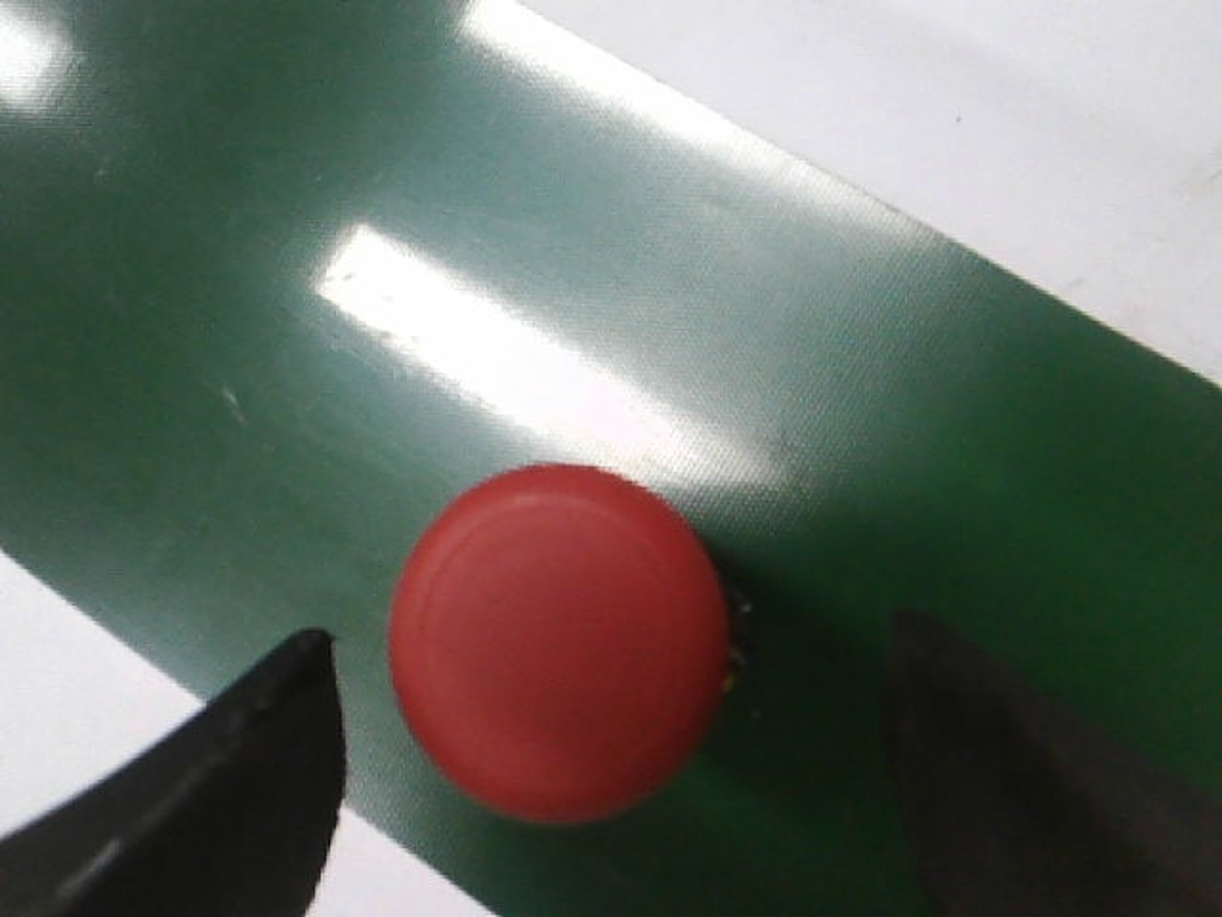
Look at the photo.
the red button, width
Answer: Best guess: 0.038 metres.
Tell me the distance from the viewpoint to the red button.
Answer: The depth is 0.101 metres.
